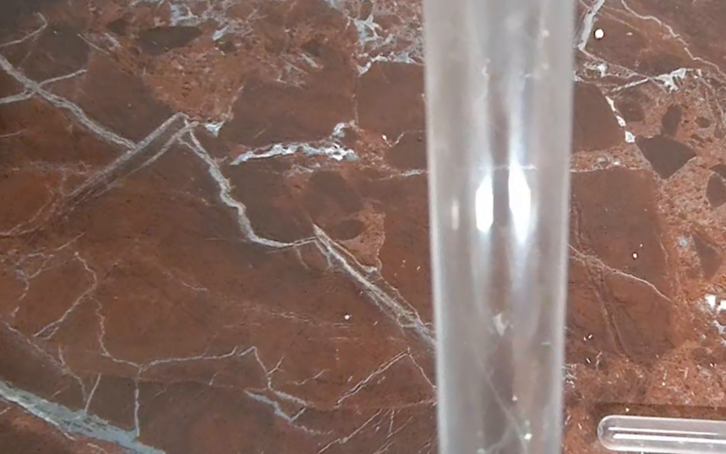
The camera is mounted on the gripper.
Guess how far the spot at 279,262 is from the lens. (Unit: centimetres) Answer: 27 centimetres
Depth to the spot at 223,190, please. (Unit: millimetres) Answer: 278 millimetres
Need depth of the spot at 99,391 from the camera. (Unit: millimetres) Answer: 251 millimetres
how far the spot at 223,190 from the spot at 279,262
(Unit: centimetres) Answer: 4 centimetres
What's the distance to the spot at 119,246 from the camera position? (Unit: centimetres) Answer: 27 centimetres
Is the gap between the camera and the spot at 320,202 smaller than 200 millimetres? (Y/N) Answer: N
